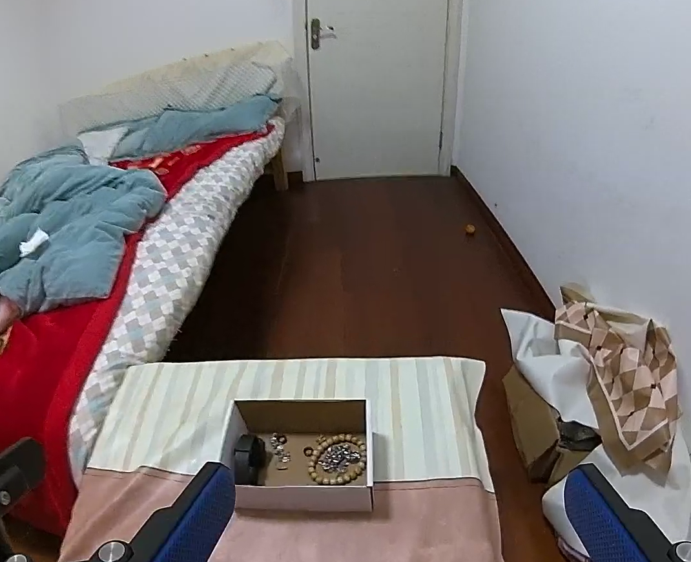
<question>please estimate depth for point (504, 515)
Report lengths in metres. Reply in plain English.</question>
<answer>Point (504, 515) has a depth from the camera of 0.763 metres.</answer>
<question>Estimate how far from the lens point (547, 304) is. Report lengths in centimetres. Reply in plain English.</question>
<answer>Along the camera's viewing axis, point (547, 304) is 130.3 centimetres out.</answer>
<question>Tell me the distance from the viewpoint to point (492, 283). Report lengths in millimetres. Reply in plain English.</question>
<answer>The distance between the lens and point (492, 283) is 1527 millimetres.</answer>
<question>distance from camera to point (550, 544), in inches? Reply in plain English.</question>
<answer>In this image, the depth of point (550, 544) is roughly 26.6 inches.</answer>
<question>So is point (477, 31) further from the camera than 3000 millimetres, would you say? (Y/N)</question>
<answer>N</answer>
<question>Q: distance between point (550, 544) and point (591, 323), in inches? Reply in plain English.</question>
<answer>The straight-line distance between point (550, 544) and point (591, 323) is 22.3 inches.</answer>
